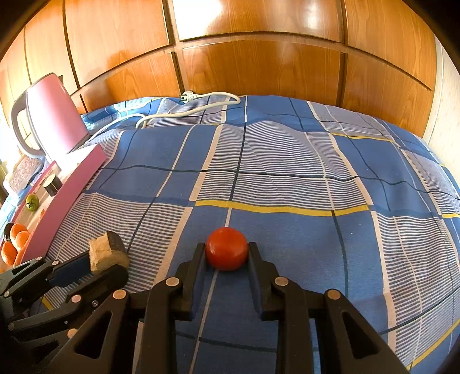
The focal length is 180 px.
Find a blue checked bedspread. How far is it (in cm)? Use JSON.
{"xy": [341, 198], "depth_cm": 14.2}
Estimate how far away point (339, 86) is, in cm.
28.6
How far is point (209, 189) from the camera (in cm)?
17.0
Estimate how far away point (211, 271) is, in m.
0.113
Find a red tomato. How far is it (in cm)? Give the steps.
Pixel: (227, 248)
Edge pixels: (205, 248), (248, 248)
Size in pixels = 248 - 205 = 43 px
Actual size ≈ 2.7 cm
Distance = focal length · actual size / size in pixels = 180 · 2.7 / 43 = 11.3 cm
